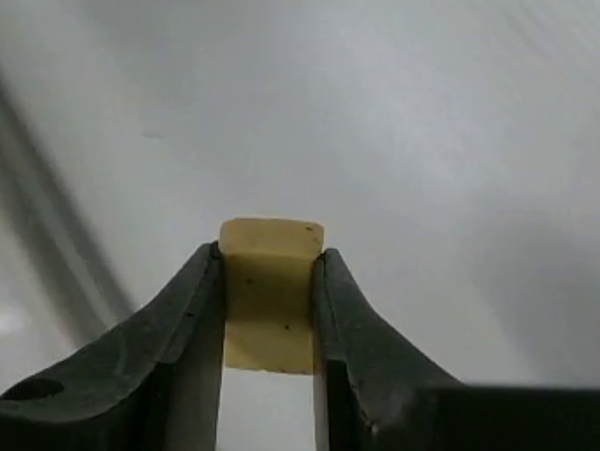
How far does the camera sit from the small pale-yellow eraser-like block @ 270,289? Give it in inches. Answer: 5 in.
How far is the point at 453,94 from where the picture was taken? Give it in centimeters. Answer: 24 cm.
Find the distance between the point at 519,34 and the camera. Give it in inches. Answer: 9 in.
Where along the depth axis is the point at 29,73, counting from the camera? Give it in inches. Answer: 15 in.
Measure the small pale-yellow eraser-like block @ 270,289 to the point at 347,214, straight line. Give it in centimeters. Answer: 16 cm.
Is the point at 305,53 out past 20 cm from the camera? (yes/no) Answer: Yes.
